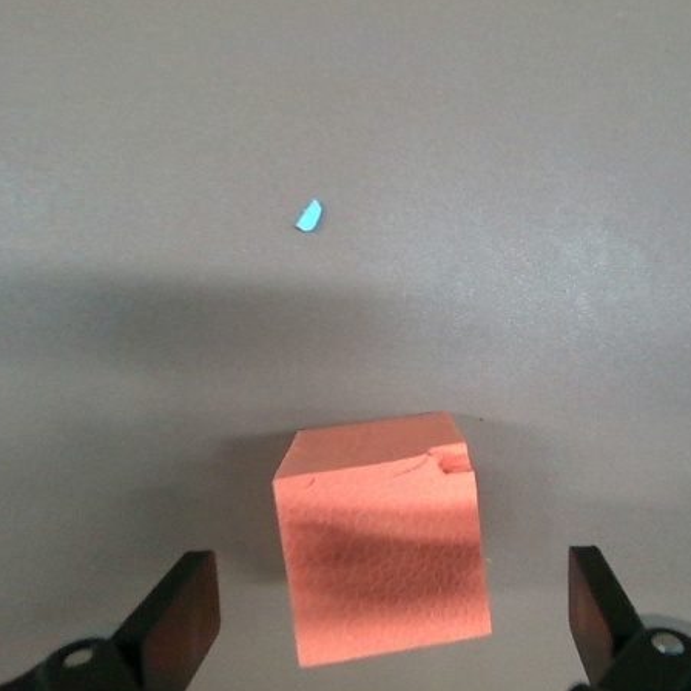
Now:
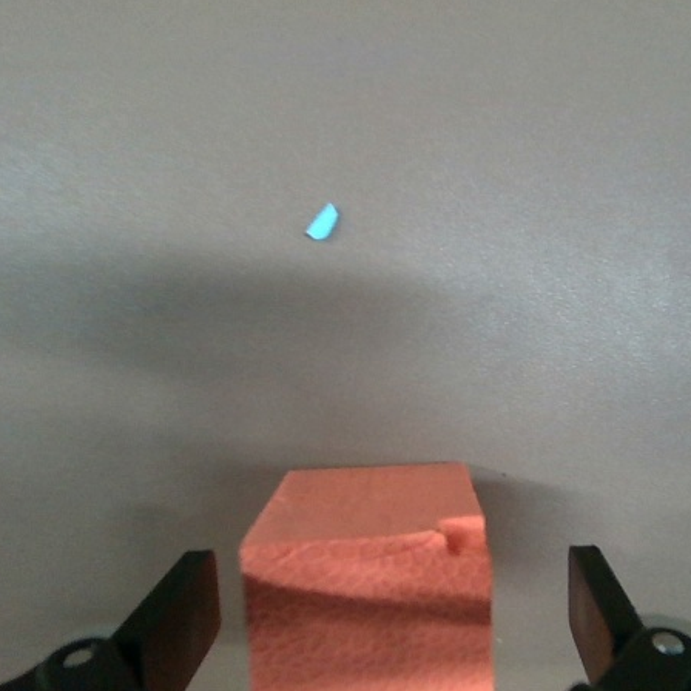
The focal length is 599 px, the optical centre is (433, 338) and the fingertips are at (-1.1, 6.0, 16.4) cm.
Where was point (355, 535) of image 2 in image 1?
[365, 463]
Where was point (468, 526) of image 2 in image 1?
[454, 451]
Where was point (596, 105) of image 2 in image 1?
[533, 99]
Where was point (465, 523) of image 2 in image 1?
[452, 449]
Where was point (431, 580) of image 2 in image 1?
[429, 496]
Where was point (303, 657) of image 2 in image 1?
[332, 577]
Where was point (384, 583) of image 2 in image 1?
[392, 501]
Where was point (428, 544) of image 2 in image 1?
[424, 466]
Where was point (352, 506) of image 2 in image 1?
[358, 447]
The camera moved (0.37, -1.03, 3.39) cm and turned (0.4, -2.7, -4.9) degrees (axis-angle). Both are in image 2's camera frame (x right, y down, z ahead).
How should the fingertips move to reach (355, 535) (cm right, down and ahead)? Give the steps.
Match in image 1: (365, 463)
Lens distortion: small
With the camera's turn undone = (365, 463) rotated by (-0.4, 2.7, 4.9) degrees = (383, 462)
Parallax in y = 462 − 535 = -73 px
Pixels from centre = 462 − 338 = 124 px
Depth = (focal length × move down − pixels from centre × move ahead) / parallax = (599 × (-1.03) − 124 × 3.39) / (-73) = (-616.97 − 420.36) / (-73) = -1037.33 / (-73) = 14.2 cm
Right of the camera = (x − centre x) × depth / focal length = (355 − 433) × 14.2 / 599 = -1.8 cm
Down from the camera = (y − centre y) × depth / focal length = (535 − 338) × 14.2 / 599 = 4.7 cm
From the fingertips = (right, down, depth) − fingertips = (-1.8, 4.7, 14.2) − (-1.1, 6.0, 16.4) = (-0.7, -1.3, -2.2) cm
If I closed now, would that point be between the fingertips? maybe
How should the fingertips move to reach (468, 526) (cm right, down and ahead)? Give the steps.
Match in image 1: (454, 451)
Lens distortion: small
With the camera's turn undone = (454, 451) rotated by (-0.4, 2.7, 4.9) degrees = (472, 458)
Parallax in y = 458 − 526 = -68 px
Pixels from centre = 458 − 338 = 120 px
Depth = (focal length × move down − pixels from centre × move ahead) / parallax = (599 × (-1.03) − 120 × 3.39) / (-68) = (-616.97 − 406.8) / (-68) = -1023.77 / (-68) = 15.1 cm
Right of the camera = (x − centre x) × depth / focal length = (468 − 433) × 15.1 / 599 = 0.9 cm
Down from the camera = (y − centre y) × depth / focal length = (526 − 338) × 15.1 / 599 = 4.7 cm
From the fingertips = (right, down, depth) − fingertips = (0.9, 4.7, 15.1) − (-1.1, 6.0, 16.4) = (2.0, -1.3, -1.3) cm
If I closed now, would that point be between the fingertips? maybe
